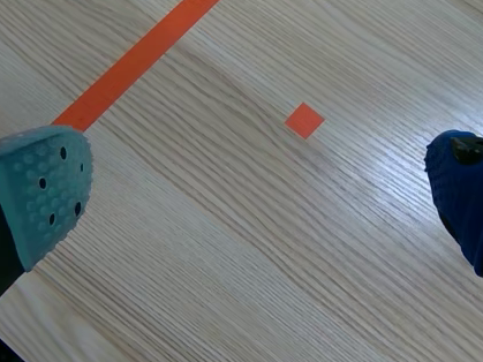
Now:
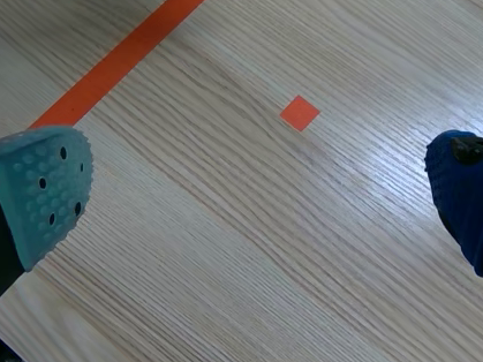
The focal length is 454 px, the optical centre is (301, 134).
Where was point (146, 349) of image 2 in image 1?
[154, 357]
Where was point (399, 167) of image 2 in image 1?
[404, 174]
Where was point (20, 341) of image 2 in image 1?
[28, 350]
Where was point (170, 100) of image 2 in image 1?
[175, 109]
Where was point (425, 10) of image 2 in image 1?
[429, 17]
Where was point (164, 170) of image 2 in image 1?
[170, 178]
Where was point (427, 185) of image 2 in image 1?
[429, 188]
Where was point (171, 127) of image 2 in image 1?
[177, 135]
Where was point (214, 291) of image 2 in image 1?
[221, 298]
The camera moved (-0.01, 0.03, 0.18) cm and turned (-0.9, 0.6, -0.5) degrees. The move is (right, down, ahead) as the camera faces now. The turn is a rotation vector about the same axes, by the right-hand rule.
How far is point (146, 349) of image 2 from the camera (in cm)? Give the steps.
In image 1: (154, 357)
Lens distortion: small
Without the rotation = (154, 357) rotated by (0.9, -0.6, 0.5) degrees = (148, 348)
Parallax in x = 148 − 146 = 2 px, too small to triangulate
Depth ≈ 25.2 cm
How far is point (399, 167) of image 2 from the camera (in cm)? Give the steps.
In image 1: (404, 174)
Lens distortion: small
Without the rotation = (404, 174) rotated by (0.9, -0.6, 0.5) degrees = (399, 168)
Parallax in y = 168 − 167 = 1 px, too small to triangulate
Depth ≈ 30.9 cm
